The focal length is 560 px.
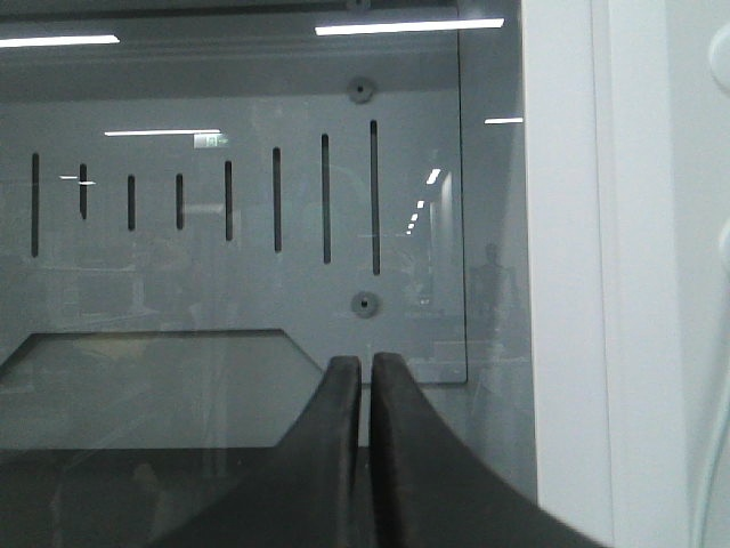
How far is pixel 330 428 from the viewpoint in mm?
85

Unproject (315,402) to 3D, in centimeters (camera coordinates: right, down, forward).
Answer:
(-0.9, 2.4, 9.2)

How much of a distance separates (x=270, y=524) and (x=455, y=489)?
0.023 meters

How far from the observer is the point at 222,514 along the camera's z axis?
0.064 m

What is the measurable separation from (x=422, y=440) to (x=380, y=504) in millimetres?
17

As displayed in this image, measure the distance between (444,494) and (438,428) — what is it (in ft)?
0.064

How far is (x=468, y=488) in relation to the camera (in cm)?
7.1

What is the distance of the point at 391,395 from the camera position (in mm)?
97

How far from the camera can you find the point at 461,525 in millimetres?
62

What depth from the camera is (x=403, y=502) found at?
0.223ft

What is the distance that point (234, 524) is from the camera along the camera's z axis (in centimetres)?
6.0

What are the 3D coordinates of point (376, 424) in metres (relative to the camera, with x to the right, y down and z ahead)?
(0.001, 0.030, 0.102)

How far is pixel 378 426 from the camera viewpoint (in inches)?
3.95

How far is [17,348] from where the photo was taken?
3.113 ft

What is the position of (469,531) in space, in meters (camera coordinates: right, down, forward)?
(0.011, 0.029, 0.060)
